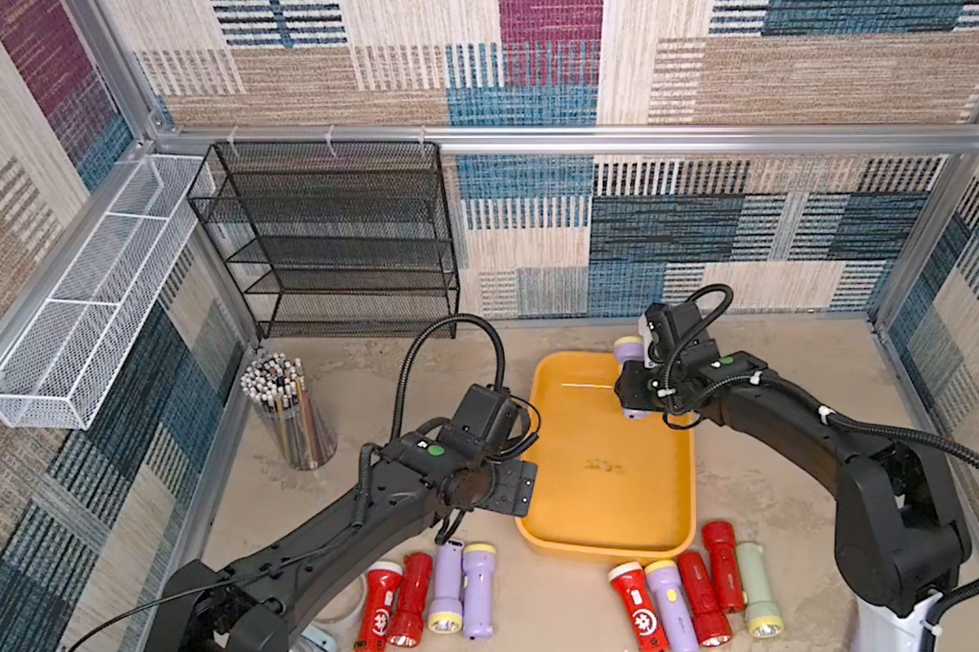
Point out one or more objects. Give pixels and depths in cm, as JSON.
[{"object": "black mesh shelf rack", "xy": [325, 240], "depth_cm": 111.4}]
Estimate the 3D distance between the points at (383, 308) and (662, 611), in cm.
74.0
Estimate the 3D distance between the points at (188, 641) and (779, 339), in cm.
102.8
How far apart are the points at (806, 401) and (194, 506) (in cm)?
93.0
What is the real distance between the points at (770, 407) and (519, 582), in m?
0.442
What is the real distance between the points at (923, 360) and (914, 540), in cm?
72.2
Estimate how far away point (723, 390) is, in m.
0.696
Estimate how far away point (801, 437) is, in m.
0.614
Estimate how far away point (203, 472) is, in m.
1.093
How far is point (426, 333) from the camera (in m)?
0.713
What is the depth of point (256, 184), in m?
1.027
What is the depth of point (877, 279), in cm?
120.4
